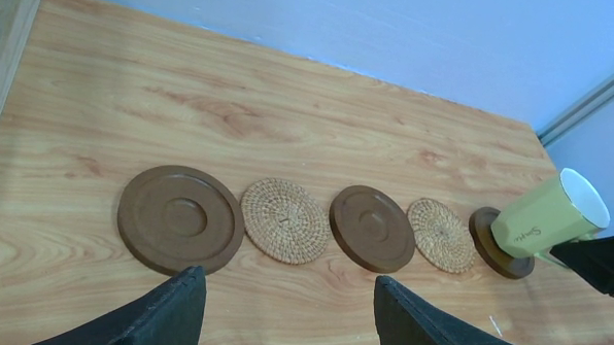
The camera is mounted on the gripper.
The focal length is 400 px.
The green mug sits on which side of the fingers, left or right? Use a full sentence.
With the gripper as reference, the green mug sits to the right.
my fingertips and the brown coaster seen at 179,219: how far apart (centimetres)? No need to be exact. Use a full sentence.
From the fingertips, the distance to the brown coaster seen at 179,219 comes to 23 centimeters.
How far forward of the tool tip is the green mug, along the tool axis (centimetres)? No need to be exact. Use a full sentence.
For the fingertips to be even with the green mug, the arm must advance 24 centimeters.
From the tips of the fingers, how far forward along the approach axis is the tan woven coaster seen at 287,227 (centimetres)? No need to be exact. Use a full sentence.
For the fingertips to be even with the tan woven coaster seen at 287,227, the arm must advance 18 centimeters.
